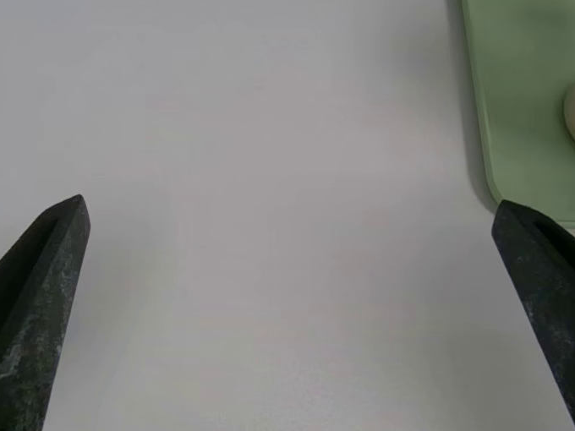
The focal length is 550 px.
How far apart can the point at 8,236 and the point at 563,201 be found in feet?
1.134

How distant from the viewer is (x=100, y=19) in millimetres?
355

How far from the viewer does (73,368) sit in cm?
28.1

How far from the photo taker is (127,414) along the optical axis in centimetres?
27.9

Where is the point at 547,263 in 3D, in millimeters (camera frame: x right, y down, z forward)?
(48, 9, 103)

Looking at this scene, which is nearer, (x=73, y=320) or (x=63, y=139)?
(x=73, y=320)

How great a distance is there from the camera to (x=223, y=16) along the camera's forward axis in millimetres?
372

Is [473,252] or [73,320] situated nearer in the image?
[73,320]

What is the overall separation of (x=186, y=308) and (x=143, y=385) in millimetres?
48

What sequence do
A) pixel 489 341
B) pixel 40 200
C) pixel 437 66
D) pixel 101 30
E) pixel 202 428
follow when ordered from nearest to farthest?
pixel 202 428, pixel 40 200, pixel 489 341, pixel 101 30, pixel 437 66

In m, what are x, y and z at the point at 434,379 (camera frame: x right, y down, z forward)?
(0.084, 0.094, 0.315)

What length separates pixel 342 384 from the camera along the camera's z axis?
1.000 ft

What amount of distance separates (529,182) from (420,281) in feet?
0.346

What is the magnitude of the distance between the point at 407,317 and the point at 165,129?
0.185 metres

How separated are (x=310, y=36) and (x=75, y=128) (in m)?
0.169

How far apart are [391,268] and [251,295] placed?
86 mm

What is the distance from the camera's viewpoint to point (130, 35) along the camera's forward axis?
0.354 meters

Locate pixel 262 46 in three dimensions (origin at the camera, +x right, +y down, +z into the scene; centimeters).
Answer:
(-1.7, -11.4, 36.9)

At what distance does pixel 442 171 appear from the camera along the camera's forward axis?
36.1 cm

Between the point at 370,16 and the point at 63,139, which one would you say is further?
the point at 370,16

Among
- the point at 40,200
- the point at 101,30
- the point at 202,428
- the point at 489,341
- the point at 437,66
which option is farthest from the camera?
the point at 437,66

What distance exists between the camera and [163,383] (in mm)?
287

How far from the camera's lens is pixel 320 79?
36.8 centimetres
